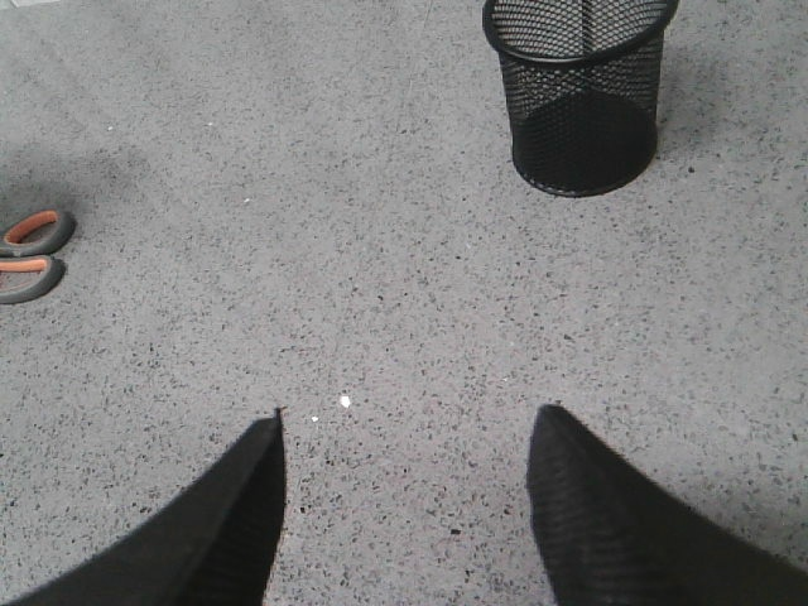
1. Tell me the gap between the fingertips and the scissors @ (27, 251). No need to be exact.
42 cm
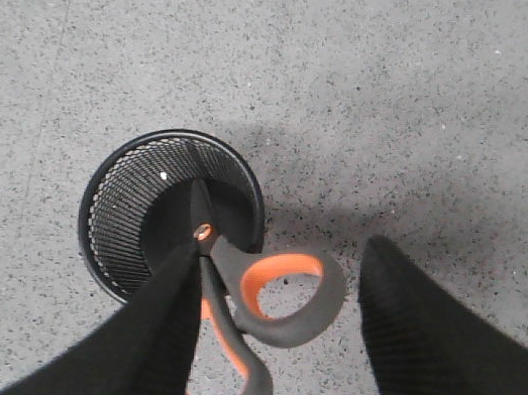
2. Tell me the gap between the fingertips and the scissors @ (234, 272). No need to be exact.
9 cm
